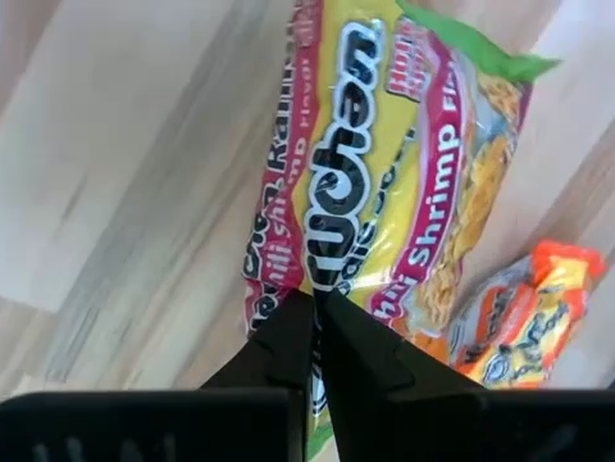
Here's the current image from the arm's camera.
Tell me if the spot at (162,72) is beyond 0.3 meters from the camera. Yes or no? no
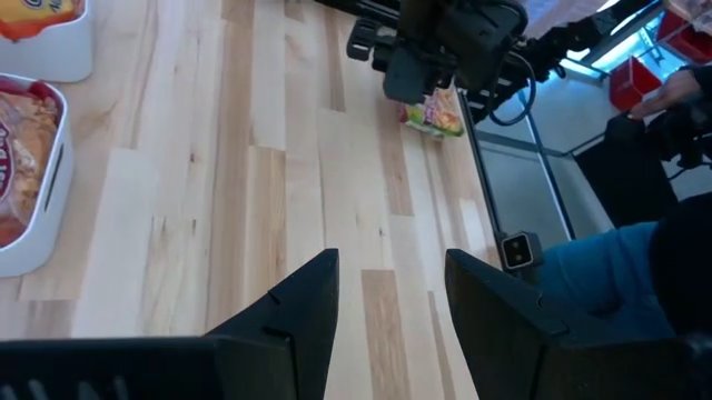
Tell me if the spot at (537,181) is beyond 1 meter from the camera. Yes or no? yes
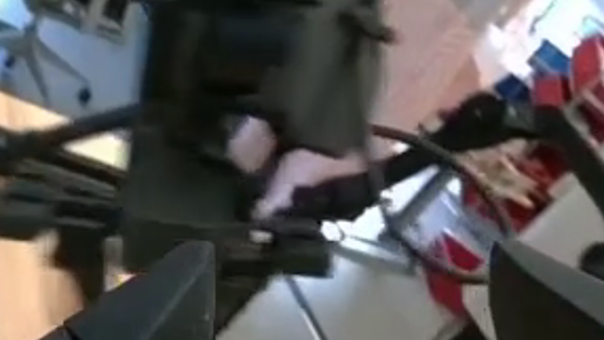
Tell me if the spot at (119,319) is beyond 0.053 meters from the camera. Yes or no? yes
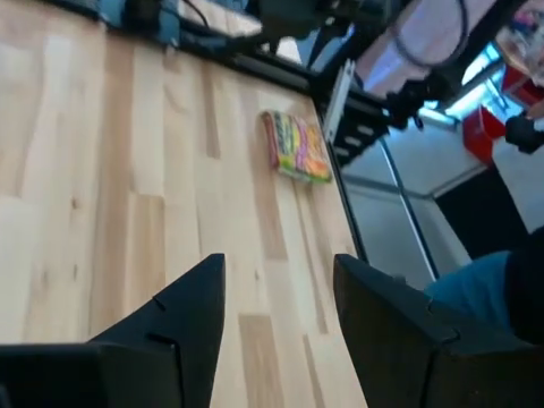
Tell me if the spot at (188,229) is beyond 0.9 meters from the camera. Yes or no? no
